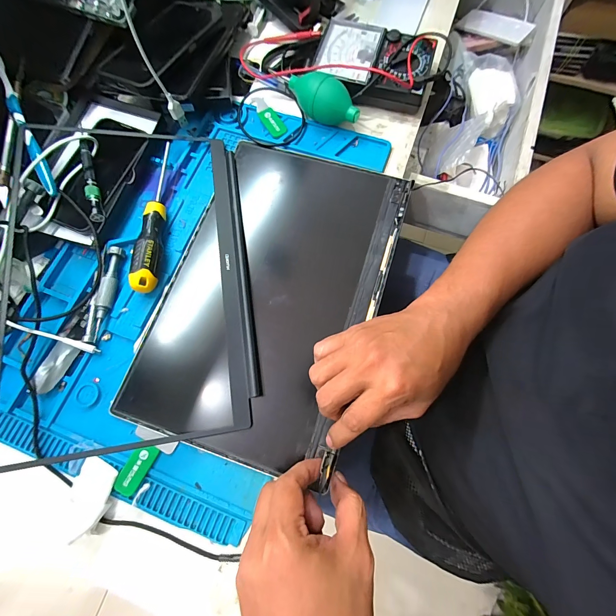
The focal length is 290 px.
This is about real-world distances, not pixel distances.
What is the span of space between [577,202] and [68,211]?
21.05 inches

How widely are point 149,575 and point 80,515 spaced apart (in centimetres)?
8.3

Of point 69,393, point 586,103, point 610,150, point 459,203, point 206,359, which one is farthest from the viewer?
point 586,103

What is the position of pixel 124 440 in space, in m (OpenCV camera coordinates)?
(-0.182, 0.131, 0.292)

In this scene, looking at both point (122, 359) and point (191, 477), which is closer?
point (191, 477)

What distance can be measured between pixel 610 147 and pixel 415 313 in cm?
22.8

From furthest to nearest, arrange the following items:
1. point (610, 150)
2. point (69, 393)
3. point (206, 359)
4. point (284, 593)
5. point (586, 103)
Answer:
point (586, 103), point (206, 359), point (69, 393), point (610, 150), point (284, 593)

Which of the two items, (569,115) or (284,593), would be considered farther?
(569,115)

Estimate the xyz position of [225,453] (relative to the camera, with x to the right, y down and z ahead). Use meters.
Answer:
(-0.079, 0.139, 0.281)

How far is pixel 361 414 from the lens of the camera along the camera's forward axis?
0.767ft

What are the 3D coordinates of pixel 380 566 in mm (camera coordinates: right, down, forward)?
(223, 791, 902)

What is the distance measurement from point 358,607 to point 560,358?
0.219 metres

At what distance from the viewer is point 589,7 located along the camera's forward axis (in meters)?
0.723

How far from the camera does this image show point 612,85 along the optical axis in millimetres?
857

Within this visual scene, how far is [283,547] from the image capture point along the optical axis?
0.612 ft

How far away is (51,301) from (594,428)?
50.1 centimetres

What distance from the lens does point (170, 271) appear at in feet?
1.104

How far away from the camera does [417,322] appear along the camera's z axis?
257 millimetres

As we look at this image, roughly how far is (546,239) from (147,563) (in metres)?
0.473

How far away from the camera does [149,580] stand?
0.871ft

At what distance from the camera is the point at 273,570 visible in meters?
0.180

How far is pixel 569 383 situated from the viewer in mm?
208

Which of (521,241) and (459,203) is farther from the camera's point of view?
(459,203)
